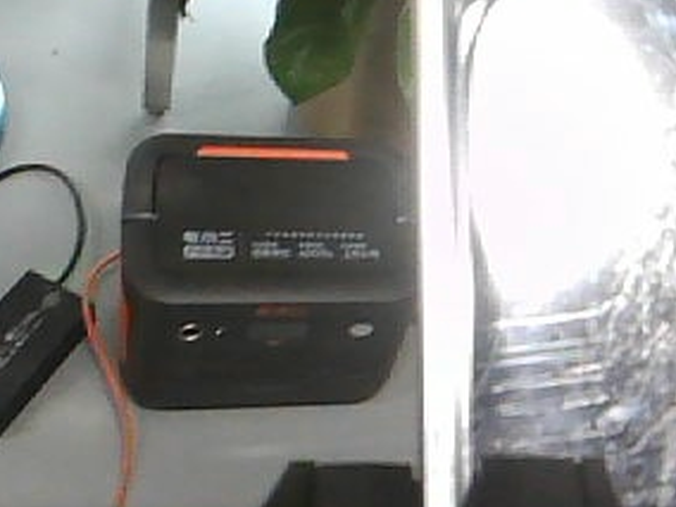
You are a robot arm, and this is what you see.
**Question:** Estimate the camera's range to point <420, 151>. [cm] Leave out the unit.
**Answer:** 15.6

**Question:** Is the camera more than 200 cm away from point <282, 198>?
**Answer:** no

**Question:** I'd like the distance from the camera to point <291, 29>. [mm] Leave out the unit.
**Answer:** 1283

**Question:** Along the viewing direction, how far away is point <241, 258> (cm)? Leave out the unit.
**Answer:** 120.0

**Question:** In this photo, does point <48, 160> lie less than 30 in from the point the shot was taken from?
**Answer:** no

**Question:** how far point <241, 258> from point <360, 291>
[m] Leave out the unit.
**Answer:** 0.124

